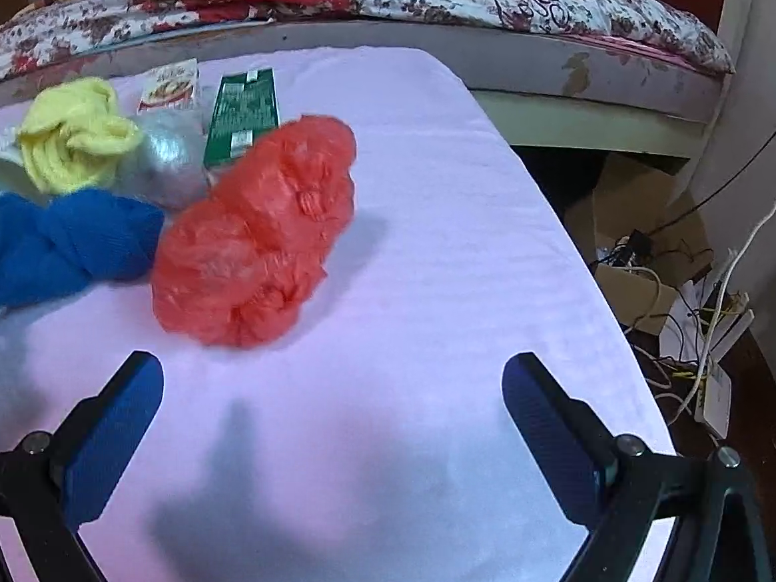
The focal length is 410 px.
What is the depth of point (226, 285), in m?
0.14
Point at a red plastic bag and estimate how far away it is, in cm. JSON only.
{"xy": [240, 261], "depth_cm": 14.0}
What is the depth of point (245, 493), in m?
0.12
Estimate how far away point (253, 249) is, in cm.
14.2
